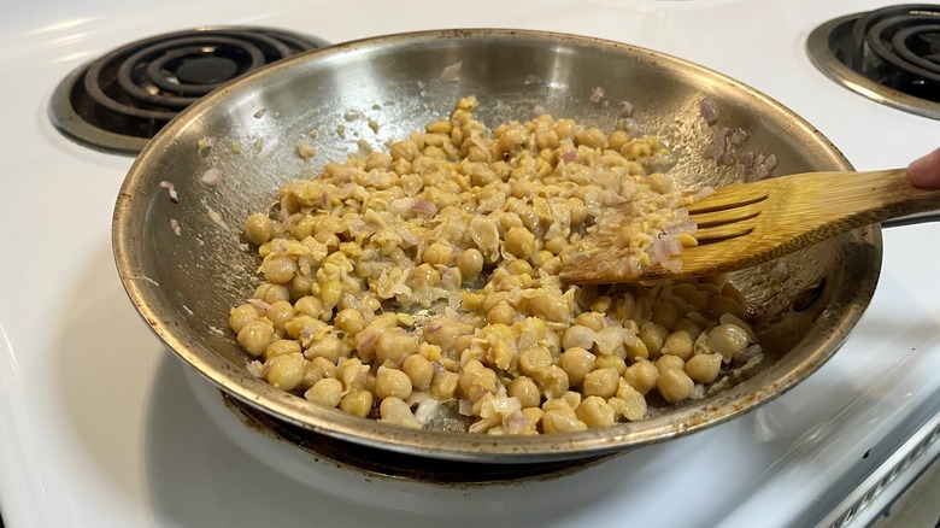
### The burner ring located at 160,82 is how far from the camera? Use a full sentence.
The burner ring located at 160,82 has a depth from the camera of 49.2 centimeters.

